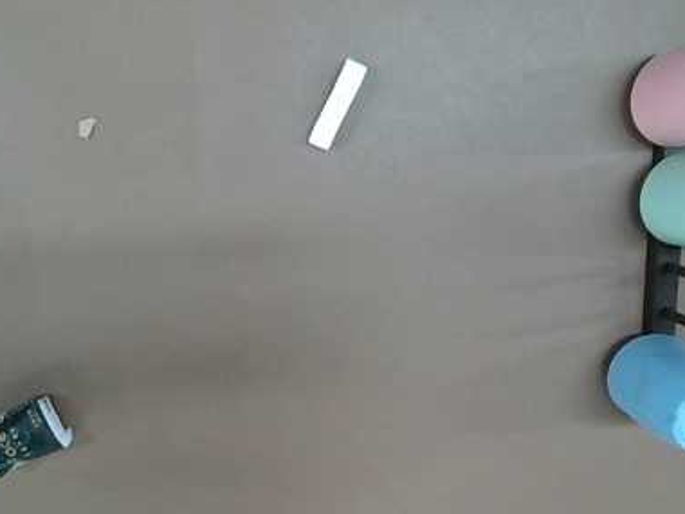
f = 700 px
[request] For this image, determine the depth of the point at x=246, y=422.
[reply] 63.2 cm, roughly.
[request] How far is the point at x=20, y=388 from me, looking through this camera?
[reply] 62.4 cm.
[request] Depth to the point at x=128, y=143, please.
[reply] Roughly 59.3 cm.
